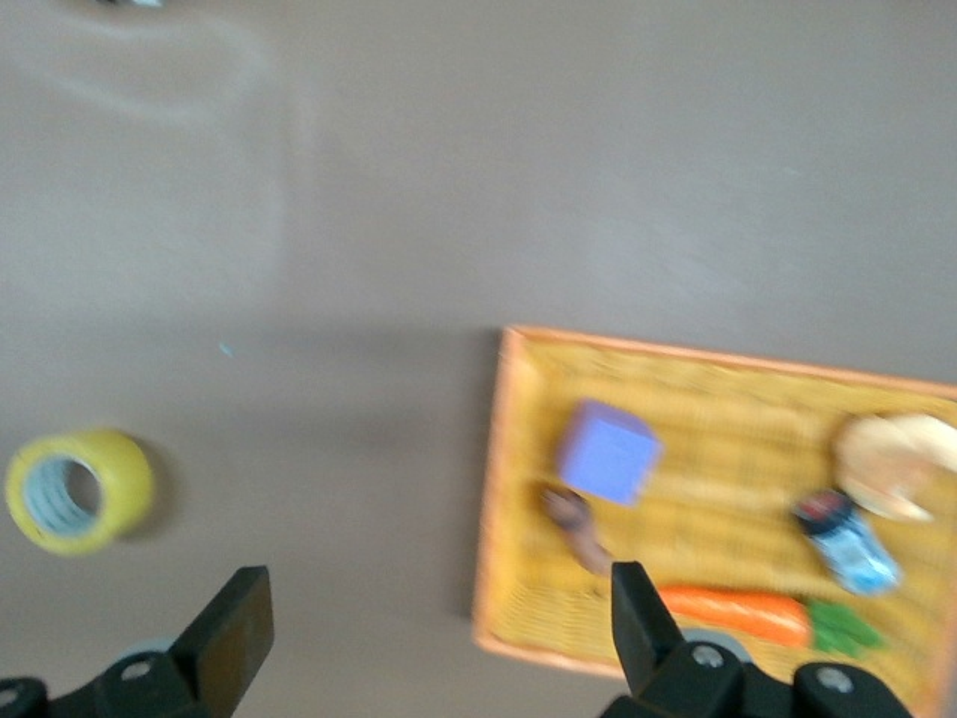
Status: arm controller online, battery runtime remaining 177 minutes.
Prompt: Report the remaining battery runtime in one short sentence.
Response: The remaining battery runtime is 177 minutes.

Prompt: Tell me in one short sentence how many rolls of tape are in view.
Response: There is one roll of tape.

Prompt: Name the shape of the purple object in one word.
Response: Cube

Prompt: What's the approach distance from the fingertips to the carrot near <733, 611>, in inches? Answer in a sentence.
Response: For the fingertips to be even with the carrot near <733, 611>, the arm must advance 12.6 inches.

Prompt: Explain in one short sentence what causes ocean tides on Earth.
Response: Ocean tides are caused mainly by the Moon's gravity, with help from the Sun's.

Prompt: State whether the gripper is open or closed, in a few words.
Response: It is open.

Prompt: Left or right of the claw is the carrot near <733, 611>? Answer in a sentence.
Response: For alignment with the carrot near <733, 611>, the direction of travel is right.

